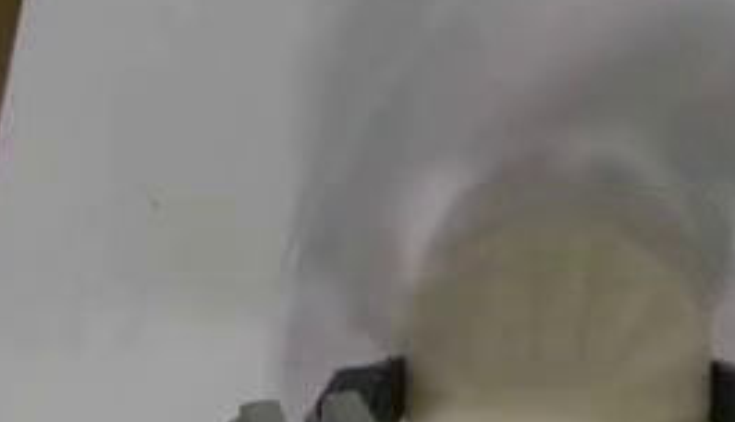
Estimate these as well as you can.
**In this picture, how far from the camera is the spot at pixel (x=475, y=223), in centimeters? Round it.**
The depth is 23cm.

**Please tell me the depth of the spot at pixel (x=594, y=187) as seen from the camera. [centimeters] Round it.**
About 23cm from the camera.

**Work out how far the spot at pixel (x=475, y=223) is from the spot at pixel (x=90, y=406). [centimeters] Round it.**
That's roughly 12cm.

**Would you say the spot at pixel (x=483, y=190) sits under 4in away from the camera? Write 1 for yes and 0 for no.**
0

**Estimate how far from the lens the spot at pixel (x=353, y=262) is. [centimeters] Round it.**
Its depth is about 23cm.

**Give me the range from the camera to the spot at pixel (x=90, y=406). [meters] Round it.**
I'd say 0.27m.

